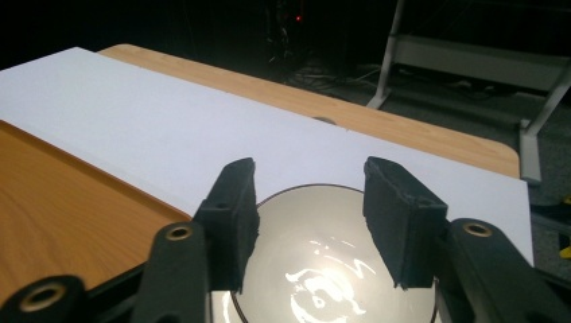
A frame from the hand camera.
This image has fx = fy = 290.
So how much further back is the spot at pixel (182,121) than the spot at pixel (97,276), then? 17.0 centimetres.
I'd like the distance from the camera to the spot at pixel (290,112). 41.1 centimetres.
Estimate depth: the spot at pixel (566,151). 136.8 centimetres.
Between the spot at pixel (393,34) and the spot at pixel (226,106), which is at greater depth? The spot at pixel (393,34).
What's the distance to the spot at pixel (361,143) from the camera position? 35.8 centimetres.
